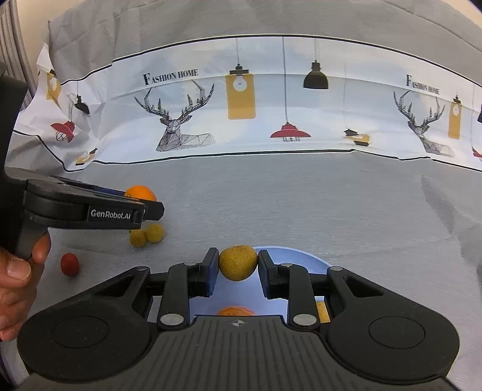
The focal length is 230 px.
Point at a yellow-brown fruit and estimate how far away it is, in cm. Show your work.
Pixel: (238, 262)
Endpoints: (237, 245), (240, 281)
Apparent size = sqrt((240 - 237)**2 + (281 - 245)**2) = 36 px
Real size ~ 2.2 cm
Distance = focal length * real size / apparent size = 230 * 2.2 / 36 = 14.1 cm
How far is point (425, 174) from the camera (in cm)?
32.4
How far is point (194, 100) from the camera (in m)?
0.47
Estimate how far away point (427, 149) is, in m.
0.39
